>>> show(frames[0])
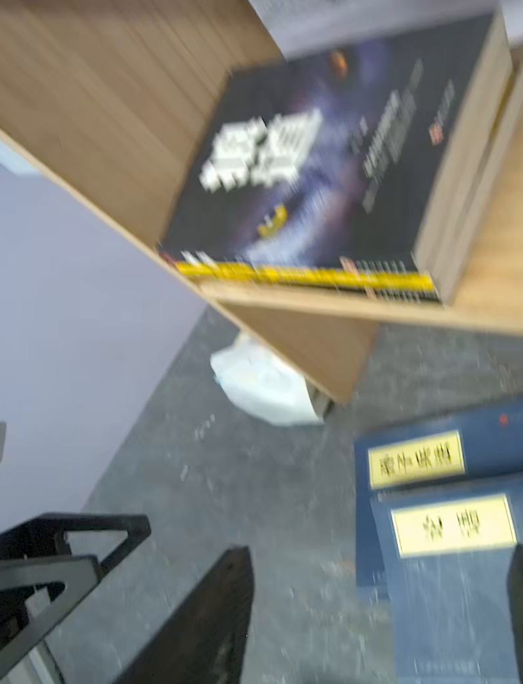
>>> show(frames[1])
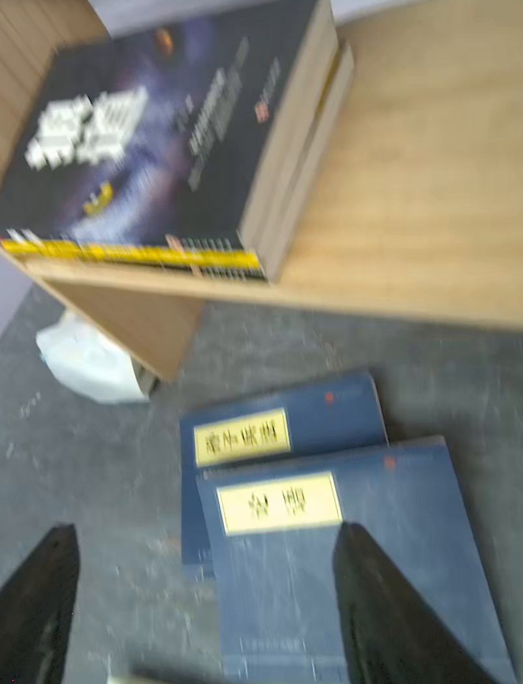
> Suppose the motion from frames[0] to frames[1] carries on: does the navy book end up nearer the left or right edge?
left
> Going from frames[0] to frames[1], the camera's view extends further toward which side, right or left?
right
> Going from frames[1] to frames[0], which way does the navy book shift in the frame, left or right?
right
